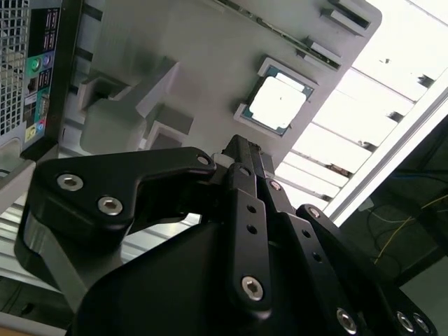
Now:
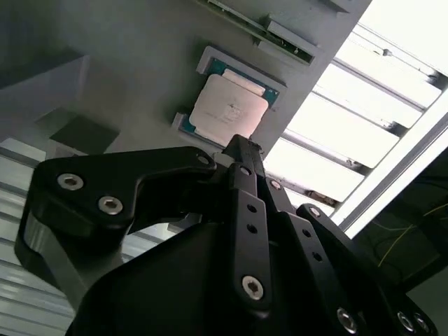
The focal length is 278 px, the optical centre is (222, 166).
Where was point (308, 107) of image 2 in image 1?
[332, 100]
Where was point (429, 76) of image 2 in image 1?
[418, 78]
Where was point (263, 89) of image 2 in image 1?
[303, 87]
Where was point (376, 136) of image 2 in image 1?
[380, 122]
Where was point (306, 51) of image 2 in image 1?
[335, 61]
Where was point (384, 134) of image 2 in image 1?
[386, 120]
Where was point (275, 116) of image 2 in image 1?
[309, 106]
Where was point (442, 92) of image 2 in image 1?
[427, 89]
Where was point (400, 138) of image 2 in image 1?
[398, 122]
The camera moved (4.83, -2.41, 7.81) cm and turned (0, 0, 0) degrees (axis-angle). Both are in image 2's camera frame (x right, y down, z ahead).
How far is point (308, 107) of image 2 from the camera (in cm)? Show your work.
In image 1: (332, 100)
Lens distortion: small
Without the rotation = (332, 100) rotated by (0, 0, 0) degrees = (332, 100)
Disparity in x = 332 - 308 = 24 px
Pixels from centre = 332 - 222 = 110 px
Depth = (focal length * move right - pixels from centre * move ahead) / disparity = (278 * 4.83 - 110 * 7.81) / 24 = (1342.74 - 859.1) / 24 = 483.64 / 24 = 20.2 cm
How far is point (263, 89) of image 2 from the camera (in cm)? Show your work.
In image 1: (303, 87)
Lens distortion: small
Without the rotation = (303, 87) rotated by (0, 0, 0) degrees = (303, 87)
Disparity in x = 303 - 263 = 40 px
Pixels from centre = 303 - 222 = 81 px
Depth = (focal length * move right - pixels from centre * move ahead) / disparity = (278 * 4.83 - 81 * 7.81) / 40 = (1342.74 - 632.61) / 40 = 710.13 / 40 = 17.8 cm
